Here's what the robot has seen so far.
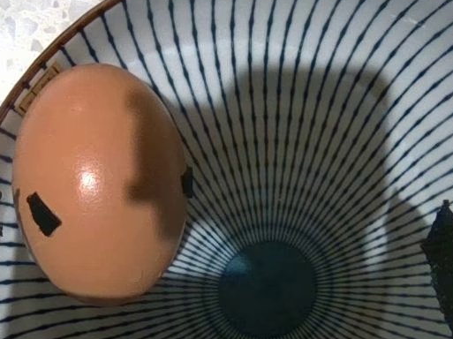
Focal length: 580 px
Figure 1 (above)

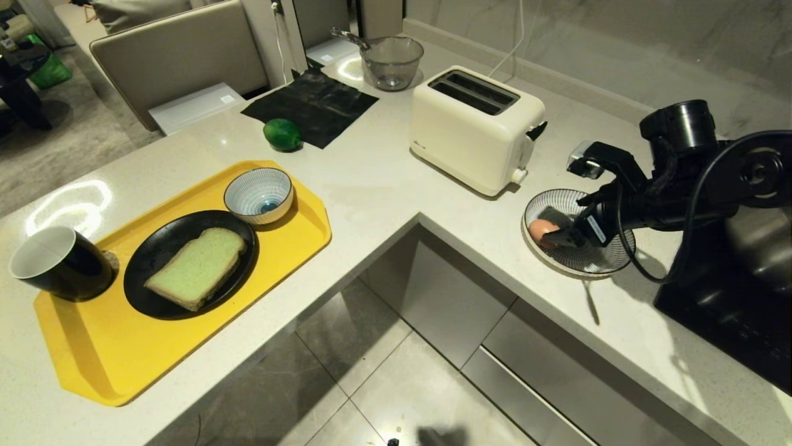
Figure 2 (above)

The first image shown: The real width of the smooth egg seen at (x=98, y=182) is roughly 0.040 m.
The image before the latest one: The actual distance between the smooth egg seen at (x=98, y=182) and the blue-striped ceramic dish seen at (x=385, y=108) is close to 0.086 m.
